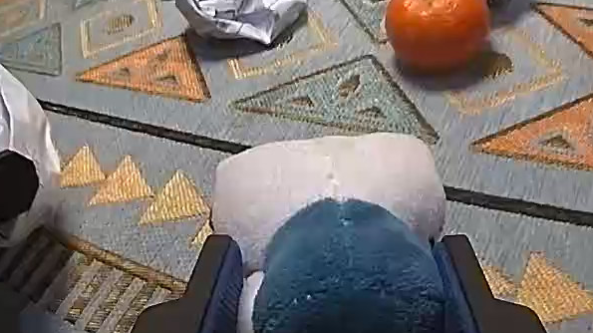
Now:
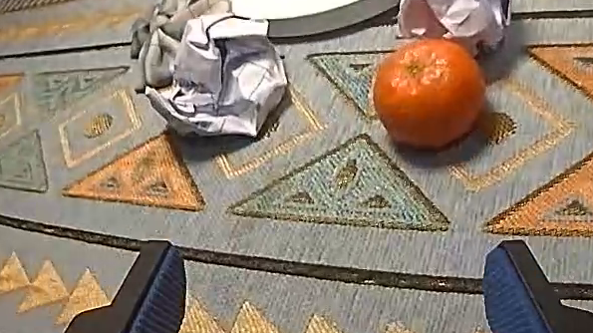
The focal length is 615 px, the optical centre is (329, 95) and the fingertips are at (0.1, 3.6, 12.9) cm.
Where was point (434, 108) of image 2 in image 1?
[439, 30]
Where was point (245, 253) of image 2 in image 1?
[241, 142]
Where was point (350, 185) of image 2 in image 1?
[350, 95]
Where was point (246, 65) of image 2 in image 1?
out of view
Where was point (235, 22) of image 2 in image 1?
out of view
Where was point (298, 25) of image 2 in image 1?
out of view
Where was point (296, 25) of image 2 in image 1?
out of view
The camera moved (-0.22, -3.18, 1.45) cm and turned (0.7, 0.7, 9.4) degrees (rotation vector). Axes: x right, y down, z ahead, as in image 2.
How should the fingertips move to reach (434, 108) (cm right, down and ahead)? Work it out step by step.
Same point in image 1: (439, 30)
Lens distortion: small
With the camera's turn undone = (439, 30) rotated by (-0.7, -0.7, -9.4) degrees = (420, 21)
Parallax in y = 21 - 108 = -87 px
Pixels from centre = 21 - 95 = -74 px
Depth = (focal length * move down - pixels from centre * move ahead) / parallax = (615 * (-3.18) - (-74) * 1.45) / (-87) = (-1955.7 - (-107.3)) / (-87) = -1848.4 / (-87) = 21.2 cm
Right of the camera = (x - centre x) * depth / focal length = (434 - 329) * 21.2 / 615 = 3.6 cm
Down from the camera = (y - centre y) * depth / focal length = (108 - 95) * 21.2 / 615 = 0.4 cm
From the fingertips = (right, down, depth) - fingertips = (3.6, 0.4, 21.2) - (0.1, 3.6, 12.9) = (3.5, -3.2, 8.3) cm
Between the fingers? no
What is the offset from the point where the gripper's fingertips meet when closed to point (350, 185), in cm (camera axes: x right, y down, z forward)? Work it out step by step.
Same point in image 1: (350, 95)
Lens distortion: small
With the camera's turn undone = (350, 95) rotated by (-0.7, -0.7, -9.4) degrees = (343, 100)
Parallax in y = 100 - 185 = -85 px
Pixels from centre = 100 - 95 = 5 px
Depth = (focal length * move down - pixels from centre * move ahead) / parallax = (615 * (-3.18) - 5 * 1.45) / (-85) = (-1955.7 - 7.25) / (-85) = -1962.95 / (-85) = 23.1 cm
Right of the camera = (x - centre x) * depth / focal length = (350 - 329) * 23.1 / 615 = 0.8 cm
Down from the camera = (y - centre y) * depth / focal length = (185 - 95) * 23.1 / 615 = 3.4 cm
From the fingertips = (right, down, depth) - fingertips = (0.8, 3.4, 23.1) - (0.1, 3.6, 12.9) = (0.7, -0.2, 10.2) cm
Between the fingers? no
